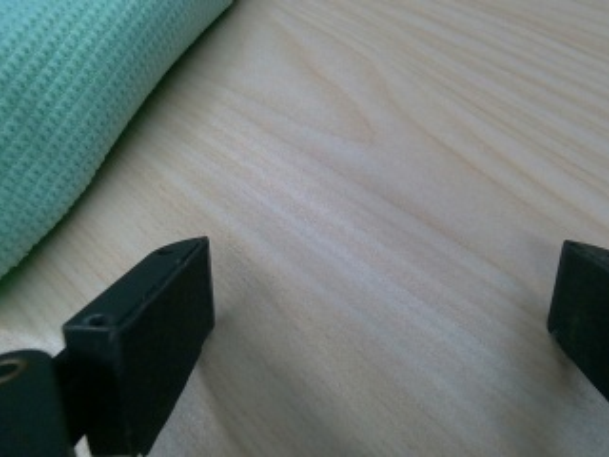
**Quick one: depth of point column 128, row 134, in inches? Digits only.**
5.3

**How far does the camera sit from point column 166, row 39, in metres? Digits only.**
0.132

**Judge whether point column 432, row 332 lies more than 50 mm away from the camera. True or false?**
true

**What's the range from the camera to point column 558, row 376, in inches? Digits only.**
3.6

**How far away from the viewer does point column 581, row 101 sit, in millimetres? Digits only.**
129

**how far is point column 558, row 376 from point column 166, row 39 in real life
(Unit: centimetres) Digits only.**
14.4

